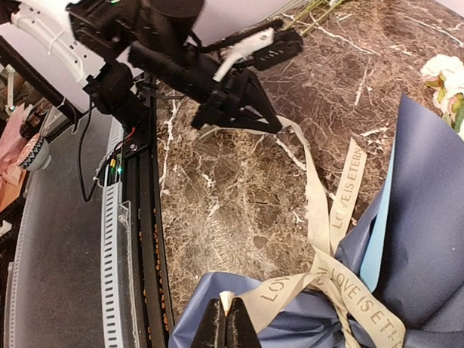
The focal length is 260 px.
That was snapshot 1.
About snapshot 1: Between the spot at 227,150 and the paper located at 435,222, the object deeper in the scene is the spot at 227,150.
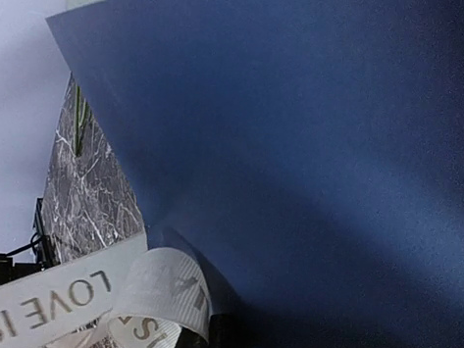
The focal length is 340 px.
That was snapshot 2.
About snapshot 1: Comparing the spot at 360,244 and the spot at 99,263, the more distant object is the spot at 99,263.
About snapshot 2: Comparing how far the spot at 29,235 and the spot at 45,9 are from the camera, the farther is the spot at 29,235.
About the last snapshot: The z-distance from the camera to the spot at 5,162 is 58 centimetres.
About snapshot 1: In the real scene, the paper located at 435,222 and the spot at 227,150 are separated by 29 centimetres, point to point.
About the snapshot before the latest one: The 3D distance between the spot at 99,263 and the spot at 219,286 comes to 26 centimetres.
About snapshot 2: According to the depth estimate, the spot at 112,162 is 35 centimetres from the camera.
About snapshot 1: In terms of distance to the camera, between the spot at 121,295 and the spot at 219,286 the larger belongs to the spot at 121,295.
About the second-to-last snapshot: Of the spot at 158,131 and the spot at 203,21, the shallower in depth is the spot at 158,131.
